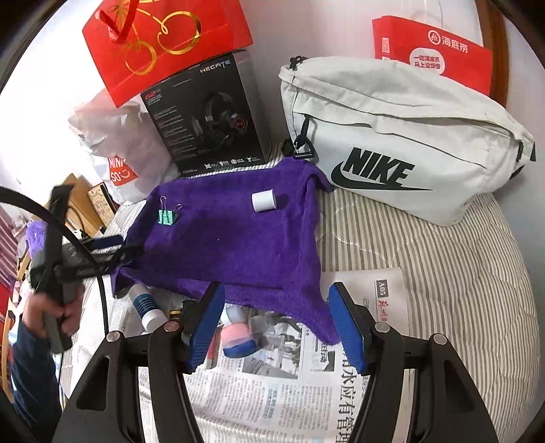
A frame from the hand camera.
- Need the closer of the surface at (x=315, y=130) and the surface at (x=419, y=188) to the camera.
- Closer: the surface at (x=419, y=188)
- Report the depth value at the surface at (x=244, y=104).
- Somewhere near 31.0 cm.
- Next: the surface at (x=264, y=212) or the surface at (x=358, y=356), which is closer to the camera?
- The surface at (x=358, y=356).
- Please compute the straight-line distance between the surface at (x=282, y=173) and the surface at (x=419, y=188).
- roughly 20.6 cm
- How much distance separates the camera from the surface at (x=248, y=157)?
- Looks like 40.1 cm.
- Between the surface at (x=358, y=356) and the surface at (x=264, y=212), how far is it?
- Approximately 26.4 cm.
- How far is the surface at (x=282, y=173) from me, looking through this camera?
- Roughly 32.4 cm from the viewpoint.
